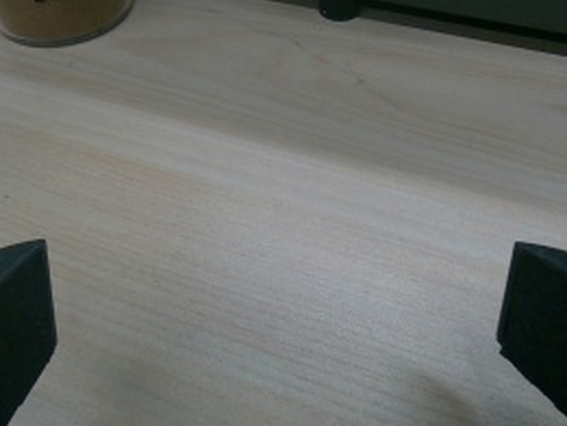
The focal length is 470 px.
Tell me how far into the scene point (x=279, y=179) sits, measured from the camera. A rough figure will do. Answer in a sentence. It's about 19 cm away.
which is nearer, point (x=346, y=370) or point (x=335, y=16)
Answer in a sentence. Pretty sure it's point (x=346, y=370).
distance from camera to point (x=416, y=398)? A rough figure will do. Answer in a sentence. That's 14 cm.
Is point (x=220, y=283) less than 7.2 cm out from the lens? no
